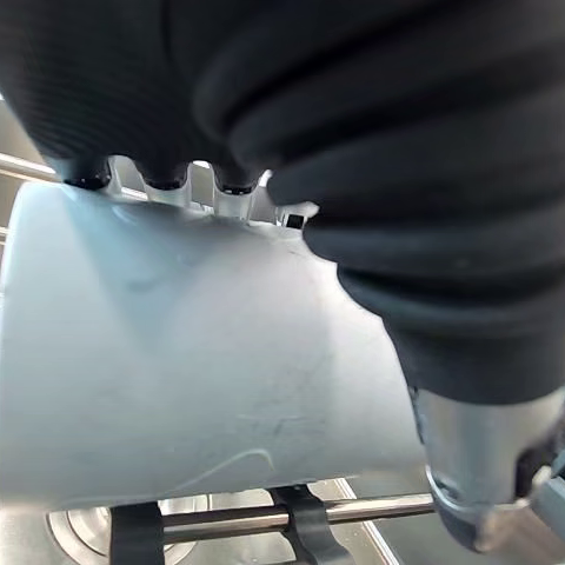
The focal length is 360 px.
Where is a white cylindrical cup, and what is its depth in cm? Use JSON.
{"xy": [179, 376], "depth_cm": 8.6}
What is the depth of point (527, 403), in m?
0.062
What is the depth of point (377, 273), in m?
0.061
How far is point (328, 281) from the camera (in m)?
0.103
